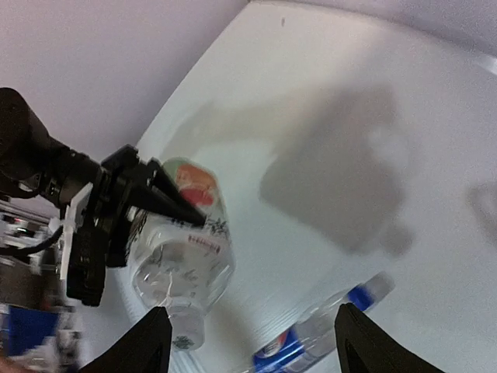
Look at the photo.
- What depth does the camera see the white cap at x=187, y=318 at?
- approx. 159 mm
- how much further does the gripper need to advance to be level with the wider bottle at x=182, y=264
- approx. 84 mm
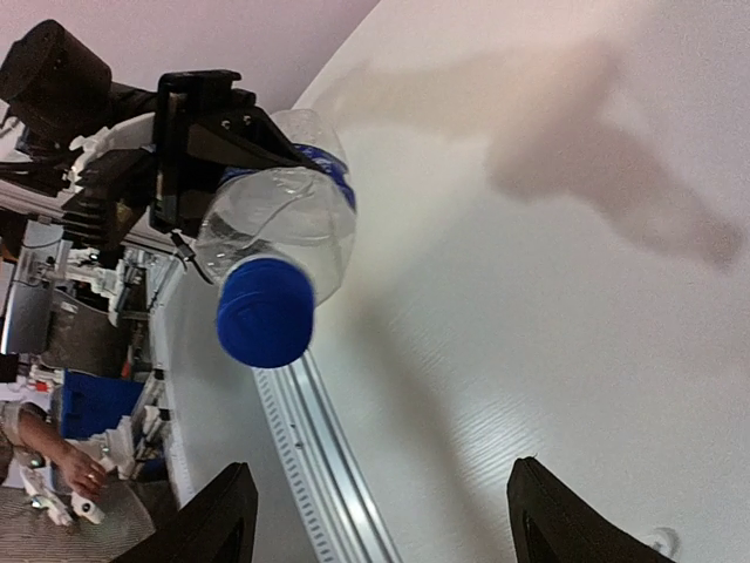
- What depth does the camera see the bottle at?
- approx. 150 mm
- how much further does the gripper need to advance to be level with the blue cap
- approx. 34 mm
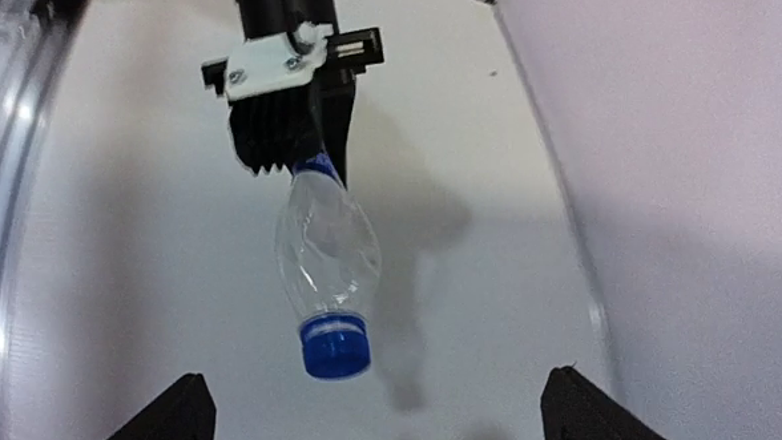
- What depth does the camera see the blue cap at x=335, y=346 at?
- approx. 185 mm
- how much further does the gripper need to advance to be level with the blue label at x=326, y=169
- approx. 154 mm
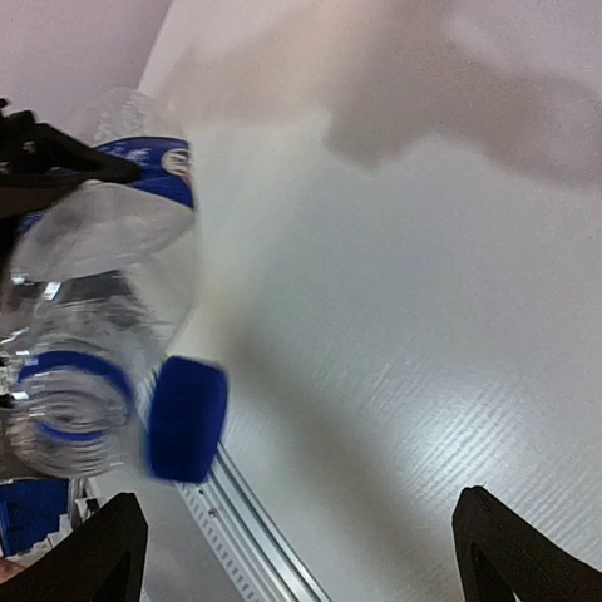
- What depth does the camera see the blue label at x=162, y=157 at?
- approx. 175 mm
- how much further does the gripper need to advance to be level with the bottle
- approx. 45 mm
